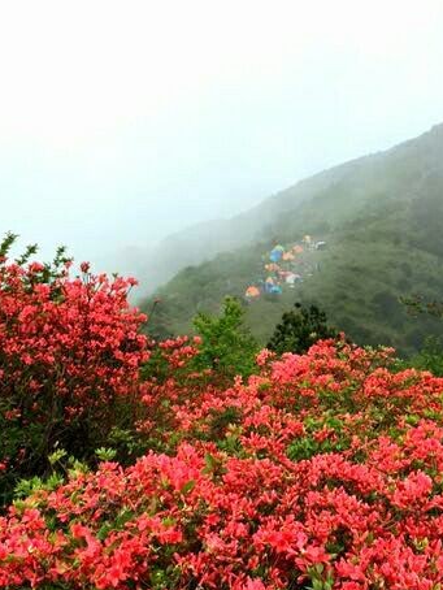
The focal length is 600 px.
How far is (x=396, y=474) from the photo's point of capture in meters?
4.78

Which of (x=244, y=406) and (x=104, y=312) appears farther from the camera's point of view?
(x=104, y=312)

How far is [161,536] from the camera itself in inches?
146

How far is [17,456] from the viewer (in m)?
6.62

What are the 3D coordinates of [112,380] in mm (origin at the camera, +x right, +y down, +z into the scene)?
(-1346, 1077, 7624)

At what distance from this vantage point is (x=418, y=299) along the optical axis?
1222cm

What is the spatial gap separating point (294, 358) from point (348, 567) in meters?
5.55

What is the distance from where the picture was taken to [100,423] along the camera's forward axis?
24.9 feet

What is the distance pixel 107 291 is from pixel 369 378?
388cm

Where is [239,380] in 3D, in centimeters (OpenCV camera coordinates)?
(27, 124, 859)

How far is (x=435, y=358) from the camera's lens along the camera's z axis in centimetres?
2955

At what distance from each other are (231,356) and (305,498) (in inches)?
514

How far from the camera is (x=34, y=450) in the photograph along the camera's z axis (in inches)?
265

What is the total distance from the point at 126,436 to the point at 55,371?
129 centimetres

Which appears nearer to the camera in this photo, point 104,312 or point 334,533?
point 334,533

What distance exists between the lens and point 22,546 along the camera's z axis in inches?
151

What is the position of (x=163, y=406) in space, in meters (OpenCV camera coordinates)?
(-0.79, 1.55, 8.35)

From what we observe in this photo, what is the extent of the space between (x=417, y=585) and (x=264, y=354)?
6.94 meters

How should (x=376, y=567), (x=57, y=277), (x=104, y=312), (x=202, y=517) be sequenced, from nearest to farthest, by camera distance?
(x=376, y=567) → (x=202, y=517) → (x=104, y=312) → (x=57, y=277)

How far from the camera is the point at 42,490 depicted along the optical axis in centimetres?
474

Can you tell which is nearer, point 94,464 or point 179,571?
point 179,571

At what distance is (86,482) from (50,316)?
3589mm

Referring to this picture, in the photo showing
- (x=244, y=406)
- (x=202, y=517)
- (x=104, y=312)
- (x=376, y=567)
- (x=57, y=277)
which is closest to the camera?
(x=376, y=567)
